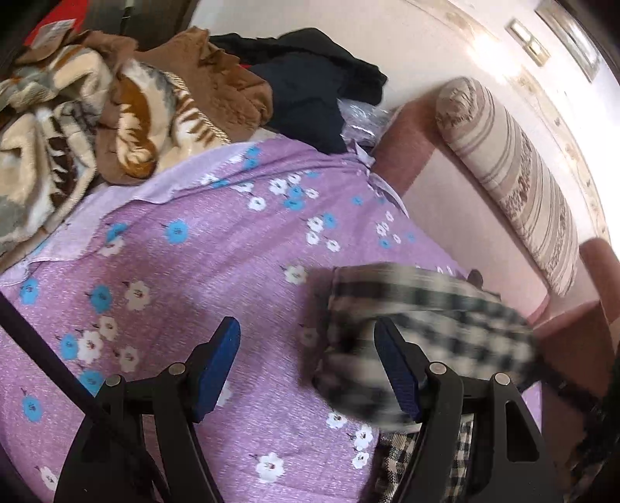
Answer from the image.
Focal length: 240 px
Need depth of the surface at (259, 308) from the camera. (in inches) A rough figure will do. 8
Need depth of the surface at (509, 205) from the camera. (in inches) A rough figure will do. 16
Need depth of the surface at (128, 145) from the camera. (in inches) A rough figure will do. 7
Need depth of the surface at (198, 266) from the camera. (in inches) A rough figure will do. 8
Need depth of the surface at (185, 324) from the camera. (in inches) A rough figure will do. 7
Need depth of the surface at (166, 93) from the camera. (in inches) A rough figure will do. 8
